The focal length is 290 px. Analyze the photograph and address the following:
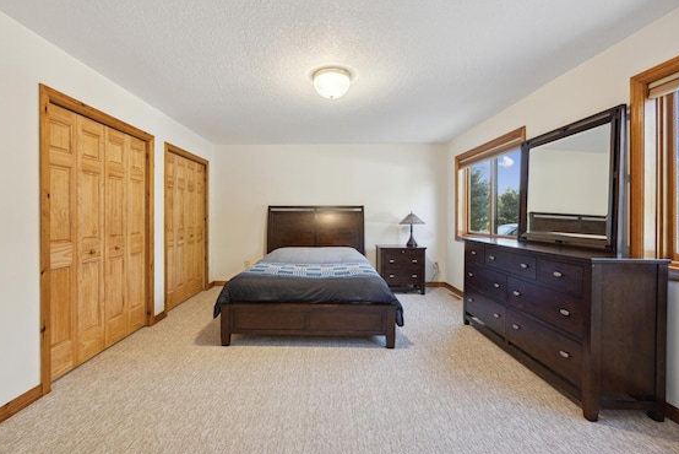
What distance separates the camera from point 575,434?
179 cm

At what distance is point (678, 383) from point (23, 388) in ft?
13.3

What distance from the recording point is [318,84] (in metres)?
2.42

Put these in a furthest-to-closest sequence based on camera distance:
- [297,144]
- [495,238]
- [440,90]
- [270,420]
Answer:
[297,144]
[495,238]
[440,90]
[270,420]

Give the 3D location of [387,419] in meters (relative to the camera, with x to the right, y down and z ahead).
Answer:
(0.28, 1.17, 1.84)

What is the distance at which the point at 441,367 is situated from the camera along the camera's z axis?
2479 mm

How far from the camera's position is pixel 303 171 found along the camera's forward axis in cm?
499

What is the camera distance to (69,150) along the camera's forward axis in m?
2.12

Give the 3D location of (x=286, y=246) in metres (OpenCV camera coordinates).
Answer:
(-0.93, 0.31, 4.88)

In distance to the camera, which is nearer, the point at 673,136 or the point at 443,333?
the point at 673,136

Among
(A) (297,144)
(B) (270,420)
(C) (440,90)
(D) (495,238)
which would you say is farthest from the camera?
(A) (297,144)

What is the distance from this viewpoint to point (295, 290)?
108 inches

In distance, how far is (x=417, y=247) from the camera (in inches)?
183

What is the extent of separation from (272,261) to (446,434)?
253cm

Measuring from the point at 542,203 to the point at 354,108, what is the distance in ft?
6.97

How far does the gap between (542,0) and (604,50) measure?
1023 mm

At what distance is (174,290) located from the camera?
3.76 m

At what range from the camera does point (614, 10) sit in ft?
5.96

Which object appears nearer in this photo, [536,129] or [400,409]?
[400,409]

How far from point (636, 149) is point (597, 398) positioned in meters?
1.62

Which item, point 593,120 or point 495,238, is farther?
point 495,238

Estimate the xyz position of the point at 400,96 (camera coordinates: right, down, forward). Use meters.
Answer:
(0.60, -1.34, 3.00)

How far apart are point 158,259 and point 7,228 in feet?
5.56
